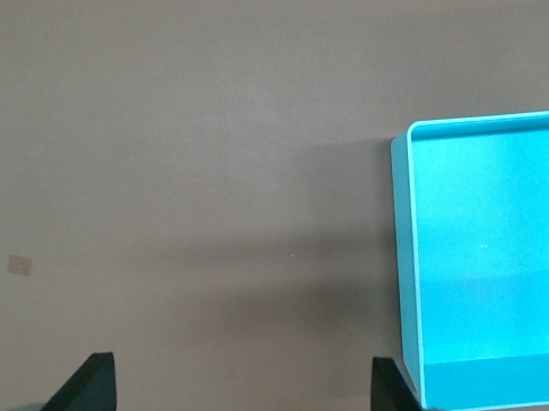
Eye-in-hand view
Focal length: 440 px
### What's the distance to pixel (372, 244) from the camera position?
56 centimeters.

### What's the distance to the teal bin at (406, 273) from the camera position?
51 centimeters.

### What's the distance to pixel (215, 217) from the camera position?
56 centimeters.

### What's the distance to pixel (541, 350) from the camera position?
57 centimeters.

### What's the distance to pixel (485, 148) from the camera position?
55 centimeters.

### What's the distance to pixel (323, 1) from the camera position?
54 centimeters.

